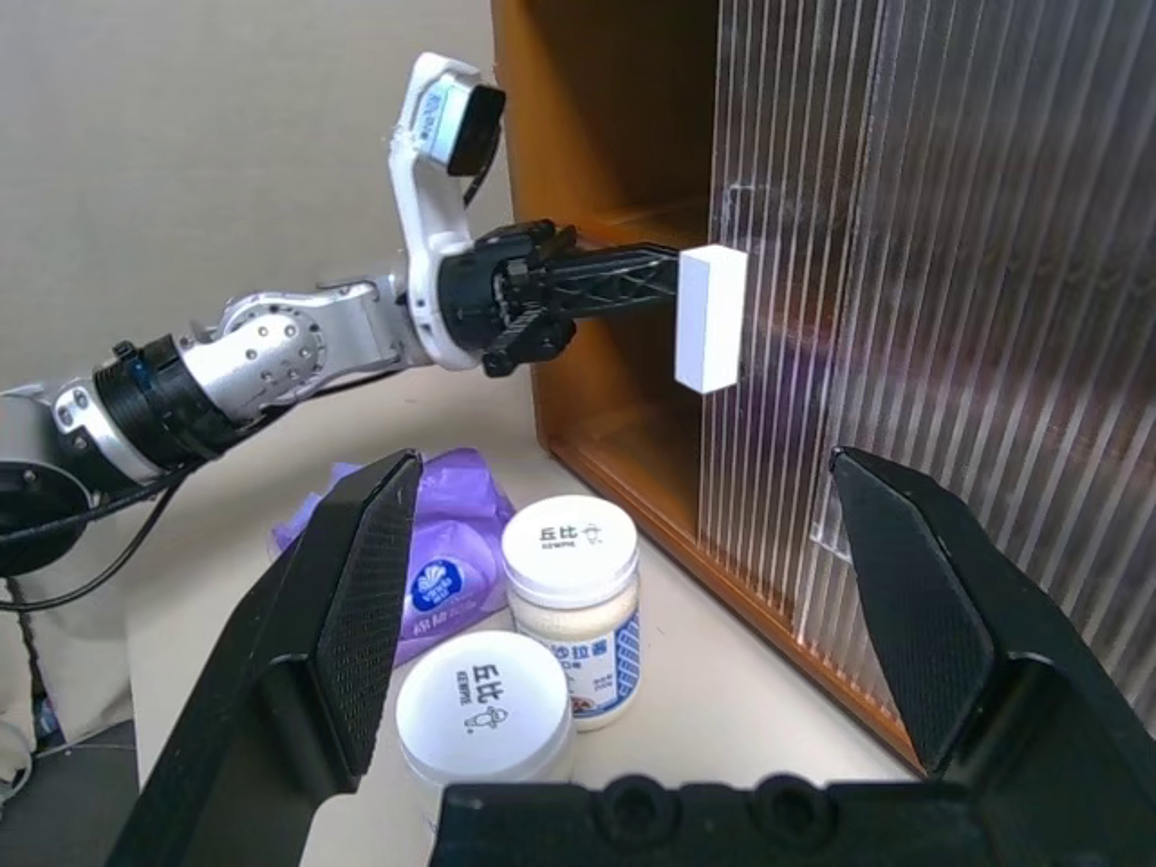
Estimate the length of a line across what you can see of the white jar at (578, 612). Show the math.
Real size ≈ 4.5 cm
Opposite edges: (514, 615), (637, 610)
Apparent size = √((637 - 514)² + (615 - 610)²) = 123 px
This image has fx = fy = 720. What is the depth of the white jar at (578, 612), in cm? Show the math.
Depth = focal length · real size / apparent size = 720 · 4.5 / 123 = 26.3 cm
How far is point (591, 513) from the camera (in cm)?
27.1
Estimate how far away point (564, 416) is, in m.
0.42
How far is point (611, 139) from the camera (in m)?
0.37
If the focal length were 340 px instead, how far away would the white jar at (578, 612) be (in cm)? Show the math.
Depth = focal length · real size / apparent size = 340 · 4.5 / 123 = 12.4 cm
